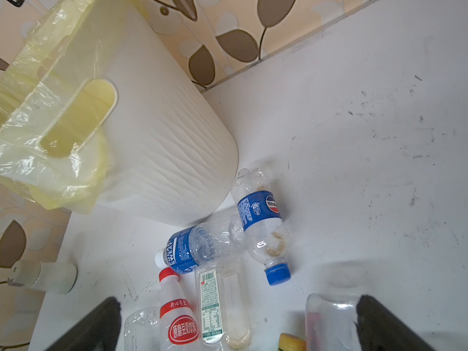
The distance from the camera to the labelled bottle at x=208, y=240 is 34.4 centimetres.
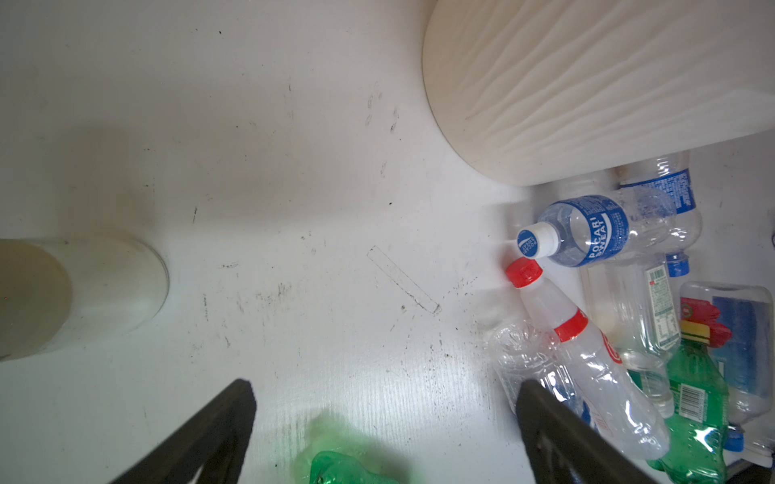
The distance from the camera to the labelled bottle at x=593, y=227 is 23.9 centimetres.
